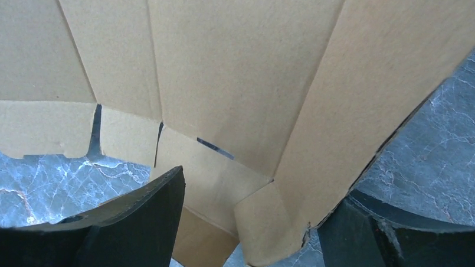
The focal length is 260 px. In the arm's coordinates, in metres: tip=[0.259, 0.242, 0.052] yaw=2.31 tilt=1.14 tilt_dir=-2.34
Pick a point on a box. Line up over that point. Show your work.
Box: pixel (287, 82)
Going straight down, the gripper lands at: (248, 173)
Error right in the image ≈ 0.025 m
Error up in the image ≈ 0.031 m
Image right, in the arm's axes = (cos(yaw), sin(yaw)) = (cos(2.31), sin(2.31)) = (-0.674, 0.739)
Image up, in the arm's axes = (-sin(yaw), cos(yaw)) = (-0.739, -0.674)
Move = error right × image right + error up × image up = 0.025 × (-0.674, 0.739) + 0.031 × (-0.739, -0.674) = (-0.040, -0.002) m
Target = tip + move = (0.259, 0.242) + (-0.040, -0.002) = (0.219, 0.240) m
Distance to move = √((-0.040)² + (-0.002)²) = 0.040 m
Lined up to begin with (within 0.02 m)? 0.040 ≥ 0.02, so no
